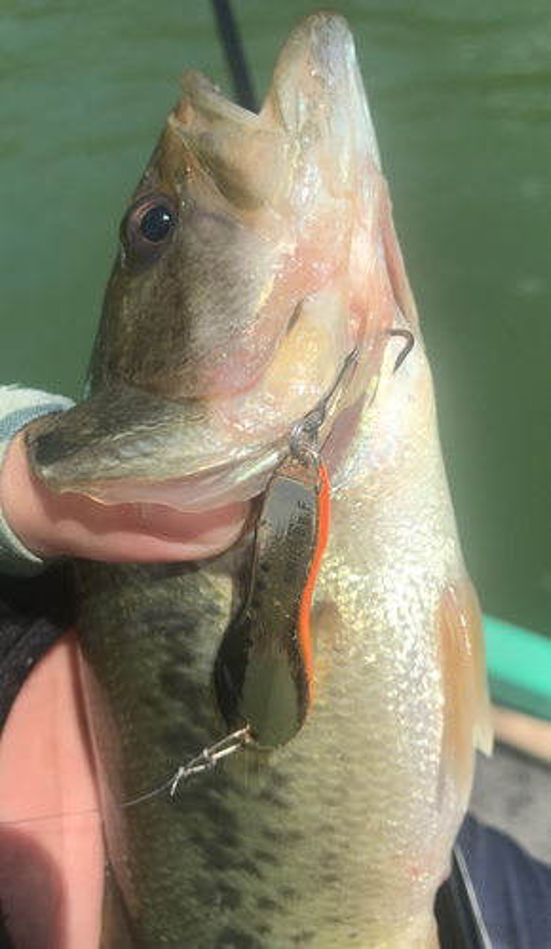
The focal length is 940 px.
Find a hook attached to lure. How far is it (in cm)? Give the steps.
Position in the image: (280, 595)
Edges: (253, 739), (352, 352)
Apparent size = sqrt((352 - 253)^2 + (739 - 352)^2) = 399 px
True size: about 8.5 cm
Distance from the camera = focal length * true size / apparent size = 940 * 8.5 / 399 = 20.0 cm
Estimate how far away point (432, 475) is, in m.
0.23
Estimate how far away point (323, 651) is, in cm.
22.4
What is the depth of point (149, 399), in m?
0.20
